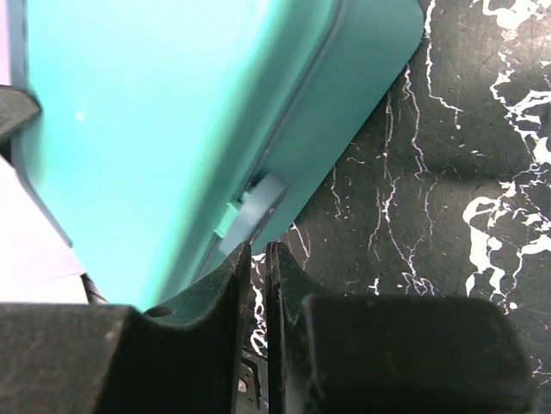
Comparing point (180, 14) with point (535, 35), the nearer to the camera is point (180, 14).
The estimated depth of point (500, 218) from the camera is 0.204 metres.
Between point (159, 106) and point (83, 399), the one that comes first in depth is point (83, 399).
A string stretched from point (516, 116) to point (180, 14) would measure 0.182 metres.
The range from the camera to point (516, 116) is 0.184 metres.
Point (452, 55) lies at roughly 0.193 metres from the camera.
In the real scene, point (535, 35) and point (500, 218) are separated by 0.100 metres, point to point.
